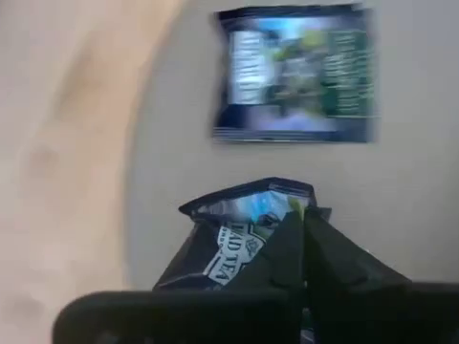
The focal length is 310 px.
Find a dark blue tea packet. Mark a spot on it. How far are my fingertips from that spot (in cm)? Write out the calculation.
Where the fingertips would meet: at (301, 227), depth ≈ 10.9 cm
Dark blue tea packet: at (298, 82), depth ≈ 14.4 cm
Forward = object depth - fingertip depth = 14.4 - 10.9 = 3.5 cm
Right of the fingertips ≈ 0.2 cm
Down from the fingertips ≈ -6.1 cm
Straight-line distance = √(forward² + right² + down²) = √(3.5² + 0.2² + (-6.1)²) = 7.0 cm
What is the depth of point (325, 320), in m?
0.07
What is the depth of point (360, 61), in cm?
15.0
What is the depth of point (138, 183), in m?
0.14
